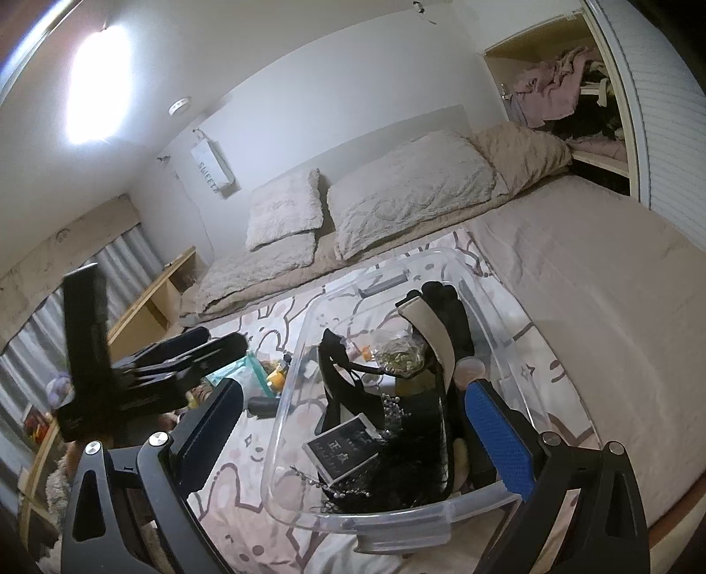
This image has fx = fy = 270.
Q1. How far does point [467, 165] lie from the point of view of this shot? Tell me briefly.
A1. The estimated depth of point [467, 165] from the camera is 0.852 m.

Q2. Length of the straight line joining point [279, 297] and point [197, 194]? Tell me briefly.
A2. Between point [279, 297] and point [197, 194], the distance is 0.905 m.

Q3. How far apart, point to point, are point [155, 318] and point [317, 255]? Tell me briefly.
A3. A straight line from point [155, 318] to point [317, 255] would be 1.129 m long.

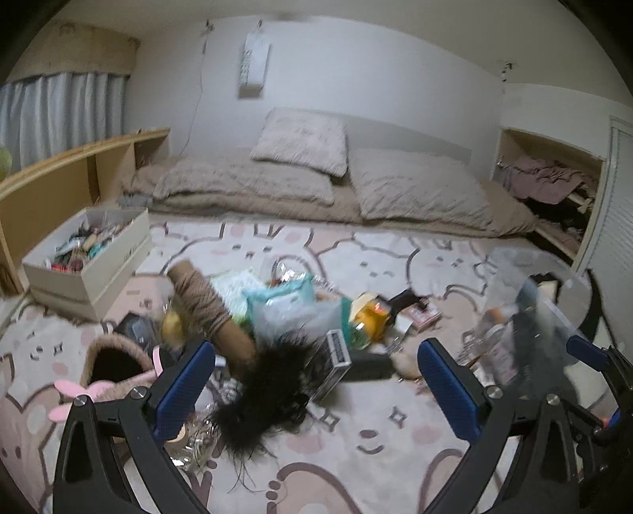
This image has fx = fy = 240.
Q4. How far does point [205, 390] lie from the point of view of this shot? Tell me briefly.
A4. The estimated depth of point [205, 390] from the camera is 0.294 m.

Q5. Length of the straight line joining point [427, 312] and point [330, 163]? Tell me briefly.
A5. Between point [427, 312] and point [330, 163], the distance is 0.706 m.

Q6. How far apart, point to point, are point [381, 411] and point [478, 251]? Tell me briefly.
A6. A straight line from point [381, 411] to point [478, 251] would be 0.738 m long.

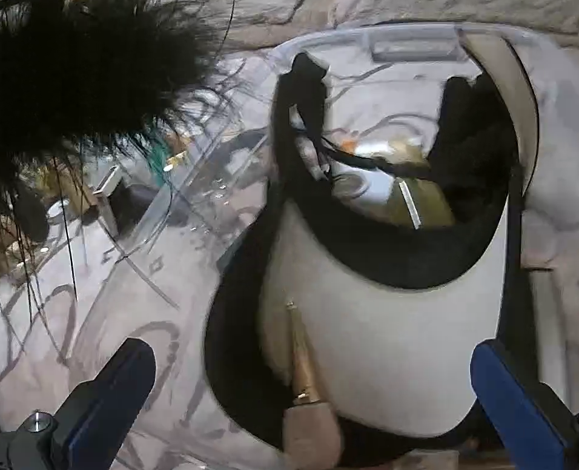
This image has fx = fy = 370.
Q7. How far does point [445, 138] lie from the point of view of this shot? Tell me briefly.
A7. The estimated depth of point [445, 138] from the camera is 0.343 m.

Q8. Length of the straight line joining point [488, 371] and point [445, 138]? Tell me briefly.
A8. Between point [488, 371] and point [445, 138], the distance is 0.303 m.

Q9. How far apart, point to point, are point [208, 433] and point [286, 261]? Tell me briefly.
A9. A straight line from point [208, 433] to point [286, 261] would be 0.181 m long.

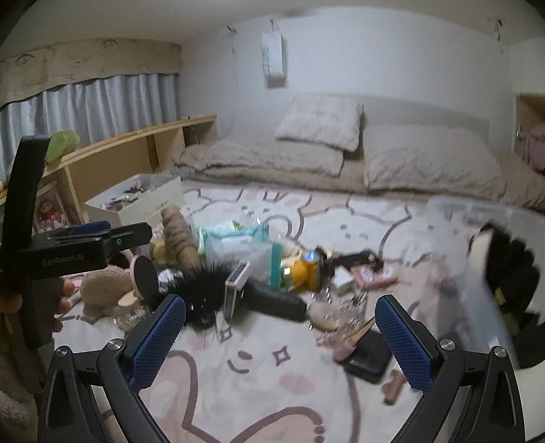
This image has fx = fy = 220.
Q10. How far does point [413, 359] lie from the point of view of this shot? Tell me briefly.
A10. The estimated depth of point [413, 359] from the camera is 0.062 m.

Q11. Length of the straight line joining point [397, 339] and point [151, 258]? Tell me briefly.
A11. Between point [397, 339] and point [151, 258], the distance is 0.507 m.

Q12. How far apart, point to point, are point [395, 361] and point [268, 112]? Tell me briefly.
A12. A straight line from point [395, 361] to point [268, 112] would be 1.343 m long.

